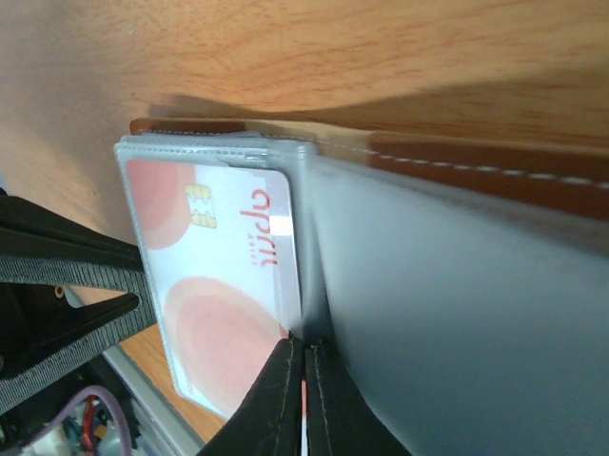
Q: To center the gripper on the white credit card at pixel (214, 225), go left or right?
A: Left
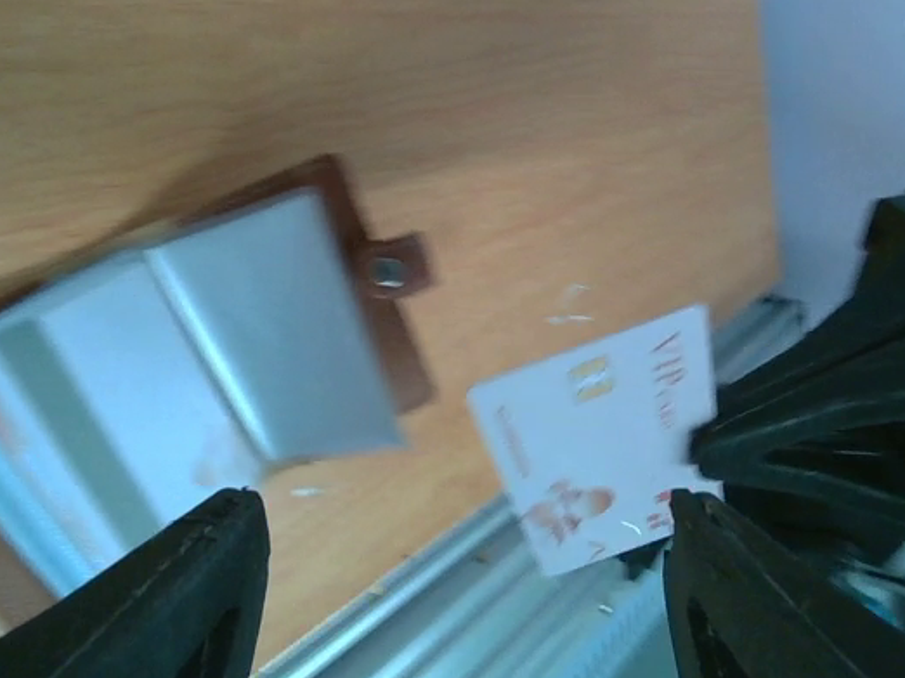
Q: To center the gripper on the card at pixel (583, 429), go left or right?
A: Right
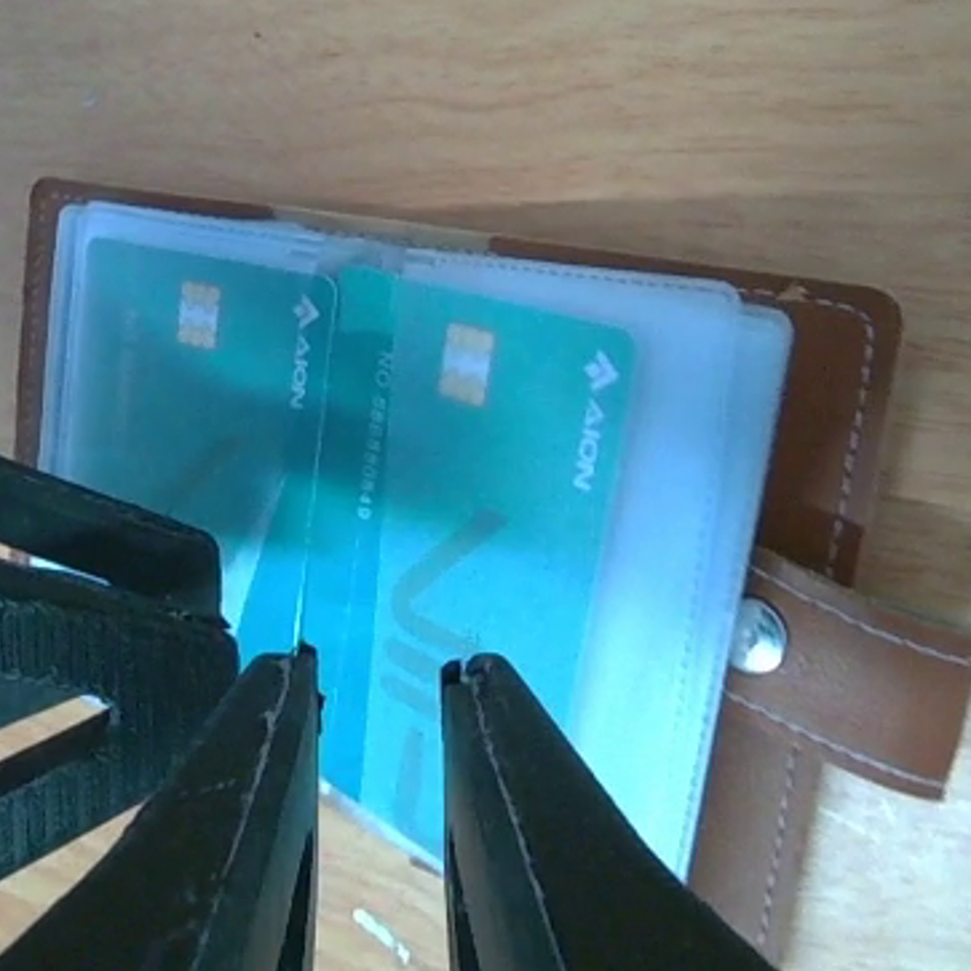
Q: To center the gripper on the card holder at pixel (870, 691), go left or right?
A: Right
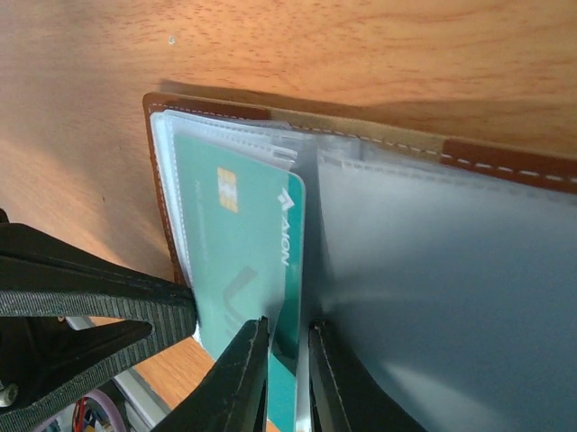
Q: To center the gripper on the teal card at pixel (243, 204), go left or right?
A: Left
